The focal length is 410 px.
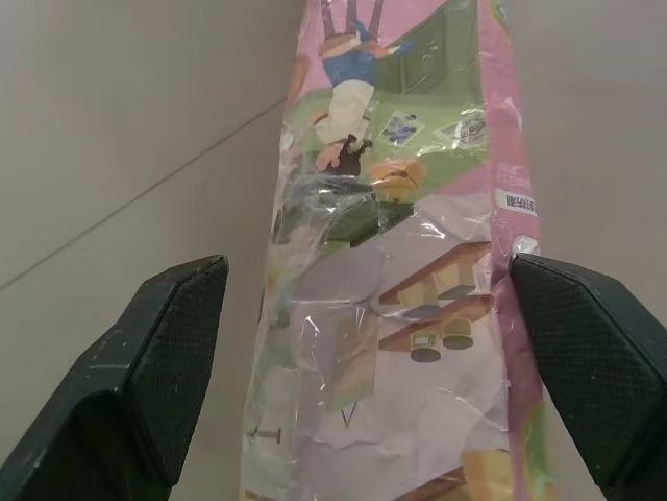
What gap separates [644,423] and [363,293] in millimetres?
56

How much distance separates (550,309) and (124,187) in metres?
0.174

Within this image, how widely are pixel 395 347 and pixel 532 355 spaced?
0.100 ft

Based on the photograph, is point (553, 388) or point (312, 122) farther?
point (312, 122)

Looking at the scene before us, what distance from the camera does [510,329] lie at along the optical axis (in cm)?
9.0

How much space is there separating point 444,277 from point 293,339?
39 millimetres

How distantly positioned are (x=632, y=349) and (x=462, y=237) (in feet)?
0.132

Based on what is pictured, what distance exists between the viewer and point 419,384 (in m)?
0.086

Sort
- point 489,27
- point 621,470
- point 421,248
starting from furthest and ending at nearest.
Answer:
point 489,27, point 421,248, point 621,470

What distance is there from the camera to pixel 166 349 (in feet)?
0.219

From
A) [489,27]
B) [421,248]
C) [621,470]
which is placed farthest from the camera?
[489,27]

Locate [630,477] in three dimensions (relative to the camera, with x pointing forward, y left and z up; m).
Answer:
(0.064, -0.046, -0.036)

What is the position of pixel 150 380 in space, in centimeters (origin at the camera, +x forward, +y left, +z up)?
(6.2, 2.8, -2.0)

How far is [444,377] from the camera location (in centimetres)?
8.4

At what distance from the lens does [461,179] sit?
0.100 meters

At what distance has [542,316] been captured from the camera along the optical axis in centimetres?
8.8

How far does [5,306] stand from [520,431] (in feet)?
0.638

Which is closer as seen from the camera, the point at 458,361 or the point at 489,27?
the point at 458,361

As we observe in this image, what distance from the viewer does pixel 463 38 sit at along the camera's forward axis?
0.379ft

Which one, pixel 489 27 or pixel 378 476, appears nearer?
pixel 378 476

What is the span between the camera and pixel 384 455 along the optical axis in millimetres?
82

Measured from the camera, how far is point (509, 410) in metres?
0.080

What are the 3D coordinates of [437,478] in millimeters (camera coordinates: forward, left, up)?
(77, -19, -43)
